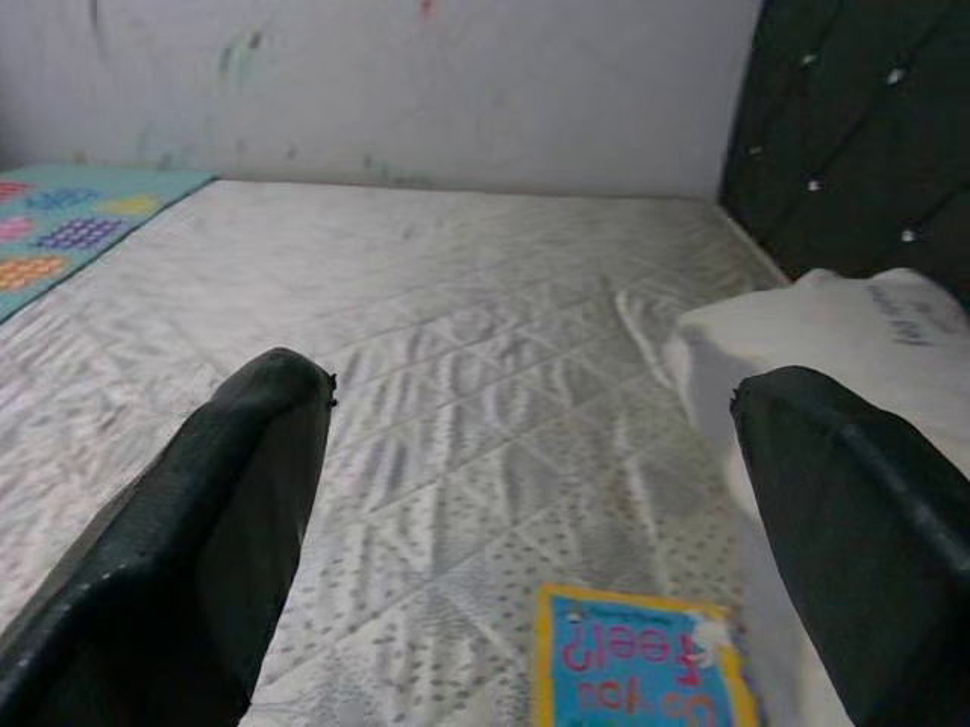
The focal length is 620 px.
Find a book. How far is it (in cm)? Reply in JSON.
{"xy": [637, 661], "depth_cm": 49.1}
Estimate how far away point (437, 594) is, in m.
0.535
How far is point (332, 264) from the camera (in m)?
1.117
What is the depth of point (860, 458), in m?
0.073
